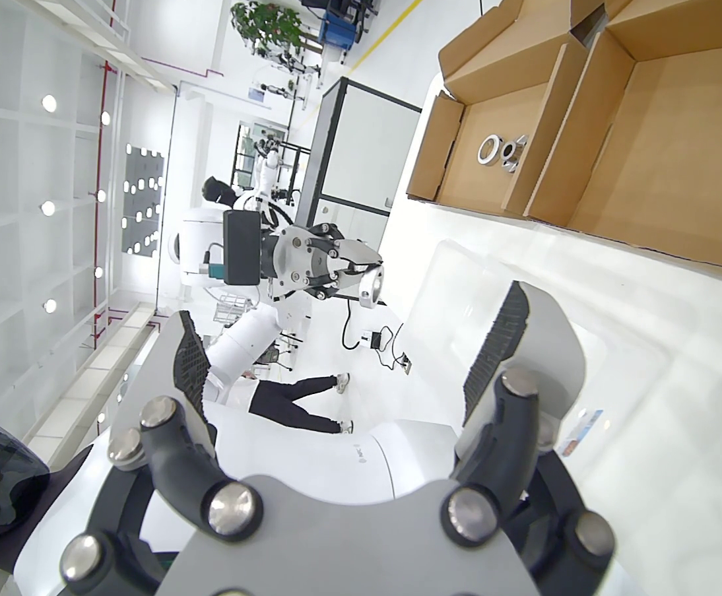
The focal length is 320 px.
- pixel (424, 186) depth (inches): 26.7
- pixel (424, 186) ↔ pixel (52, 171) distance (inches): 221.6
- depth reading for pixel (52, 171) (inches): 156.3
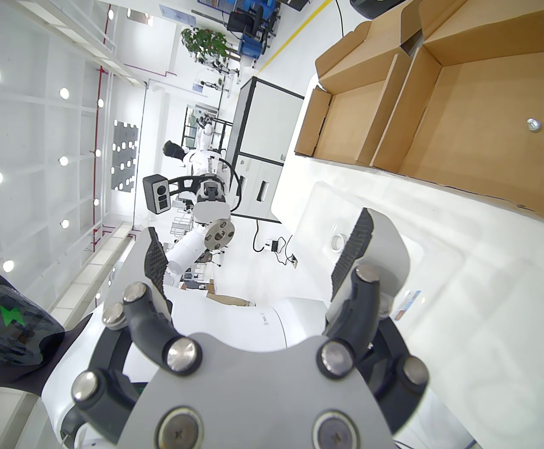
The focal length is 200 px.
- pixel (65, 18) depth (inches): 109.8
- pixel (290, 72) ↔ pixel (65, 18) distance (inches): 141.8
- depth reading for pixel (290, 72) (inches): 112.1
